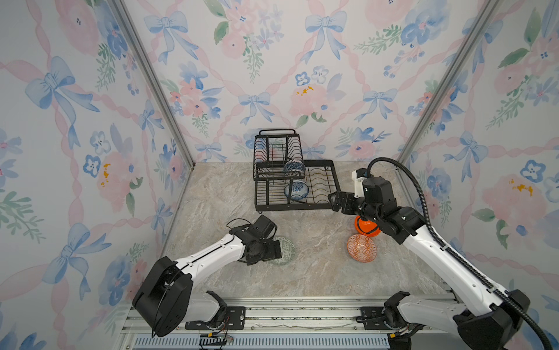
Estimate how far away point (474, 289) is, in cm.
41.0
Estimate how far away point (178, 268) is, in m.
0.452
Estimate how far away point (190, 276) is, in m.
0.446
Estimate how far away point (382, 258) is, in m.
0.893
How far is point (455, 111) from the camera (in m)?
0.863
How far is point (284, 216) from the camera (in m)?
1.015
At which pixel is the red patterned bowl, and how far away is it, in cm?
(361, 247), 90.4 cm
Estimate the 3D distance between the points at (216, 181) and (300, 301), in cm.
70.3
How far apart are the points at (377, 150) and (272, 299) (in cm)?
91.4
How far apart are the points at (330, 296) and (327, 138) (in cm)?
73.7
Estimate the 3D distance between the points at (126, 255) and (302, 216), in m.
0.690
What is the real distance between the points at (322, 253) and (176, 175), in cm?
81.7
